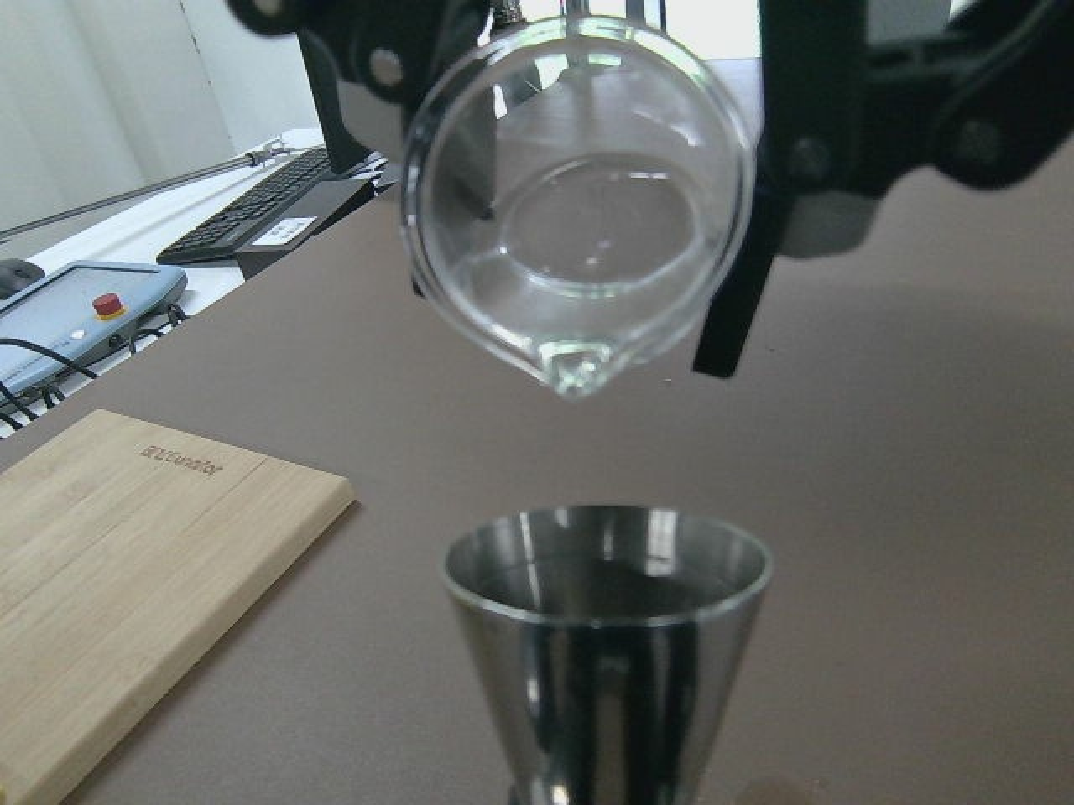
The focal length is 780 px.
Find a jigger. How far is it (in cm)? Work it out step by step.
Location: (613, 700)
Edges: (472, 655), (740, 655)
Apparent size = 740 - 472 = 268 px
Actual size ~ 3.7 cm
Distance = focal length * actual size / apparent size = 780 * 3.7 / 268 = 10.8 cm
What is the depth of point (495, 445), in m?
0.483
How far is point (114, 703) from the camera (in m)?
0.344
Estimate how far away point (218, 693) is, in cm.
36.1
